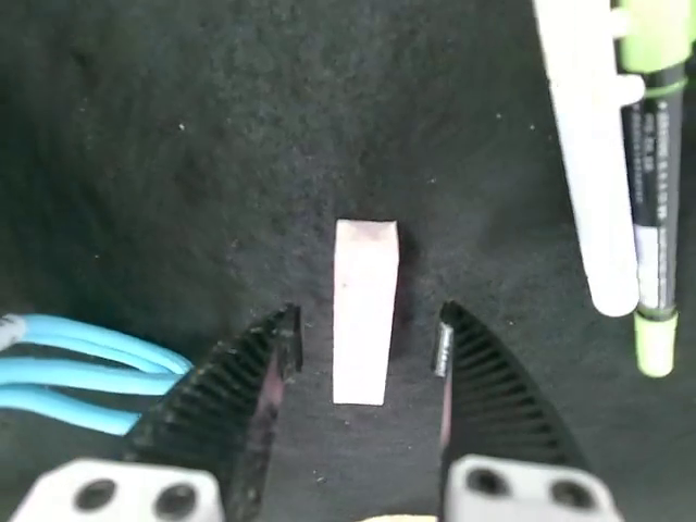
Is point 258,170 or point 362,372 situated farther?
point 362,372

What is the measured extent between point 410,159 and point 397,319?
5.4 centimetres

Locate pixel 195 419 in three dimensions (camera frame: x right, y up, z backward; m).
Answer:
(-0.027, -0.030, -0.091)

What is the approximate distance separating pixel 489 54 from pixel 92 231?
0.11 metres

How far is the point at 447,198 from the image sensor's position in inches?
4.98

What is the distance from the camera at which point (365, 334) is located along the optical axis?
140 millimetres

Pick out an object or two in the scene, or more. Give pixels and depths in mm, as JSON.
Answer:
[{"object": "white pen", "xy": [587, 152], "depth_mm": 108}, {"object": "green highlighter", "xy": [653, 186], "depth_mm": 112}, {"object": "pink rectangular eraser", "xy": [363, 310], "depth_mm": 134}]

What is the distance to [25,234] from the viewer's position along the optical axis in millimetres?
138

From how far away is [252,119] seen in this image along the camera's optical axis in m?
0.12

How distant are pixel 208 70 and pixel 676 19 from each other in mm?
94

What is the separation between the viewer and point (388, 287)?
12.9cm

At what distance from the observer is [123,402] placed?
0.18m

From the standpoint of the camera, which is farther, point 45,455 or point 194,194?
point 45,455

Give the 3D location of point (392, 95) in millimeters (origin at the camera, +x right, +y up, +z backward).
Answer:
(11, 36, -111)

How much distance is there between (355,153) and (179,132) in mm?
42

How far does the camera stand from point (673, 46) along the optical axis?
9.3cm

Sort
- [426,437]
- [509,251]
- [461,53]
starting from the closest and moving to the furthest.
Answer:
[461,53] → [509,251] → [426,437]

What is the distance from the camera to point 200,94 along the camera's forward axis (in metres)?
0.11
